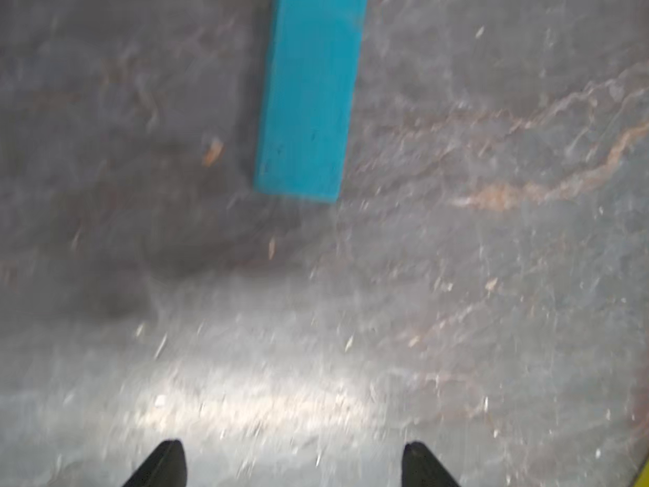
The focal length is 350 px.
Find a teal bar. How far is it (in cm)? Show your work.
Position in the image: (307, 77)
Edge pixels: (266, 68), (355, 80)
Apparent size = sqrt((355 - 266)**2 + (80 - 68)**2) = 90 px
True size ~ 3.1 cm
Depth = focal length * true size / apparent size = 350 * 3.1 / 90 = 12.1 cm
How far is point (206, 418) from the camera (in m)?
0.143
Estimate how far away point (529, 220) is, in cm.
17.1
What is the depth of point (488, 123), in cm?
15.5
